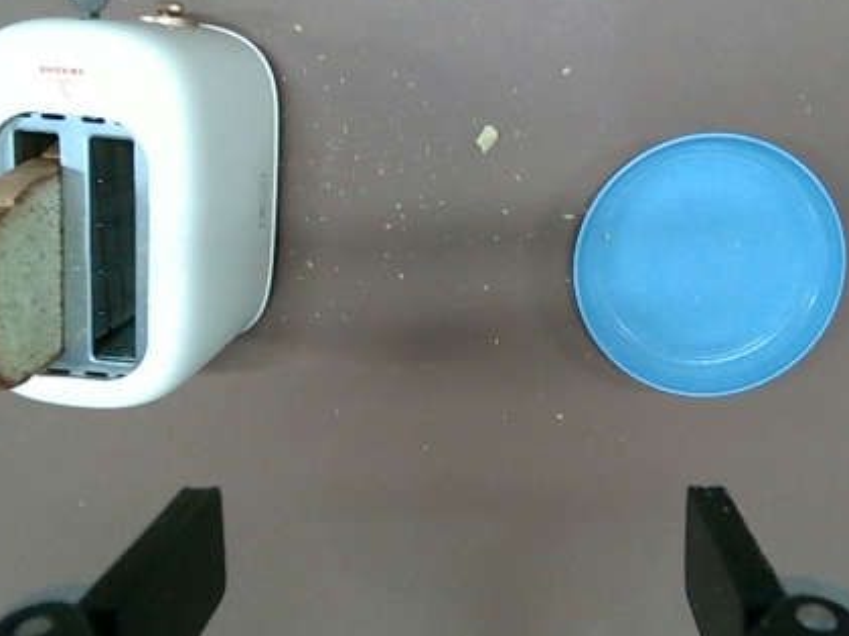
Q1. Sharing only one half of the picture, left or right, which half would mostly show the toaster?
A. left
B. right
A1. A.

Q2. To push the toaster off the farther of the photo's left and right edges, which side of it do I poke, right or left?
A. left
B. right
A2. A.

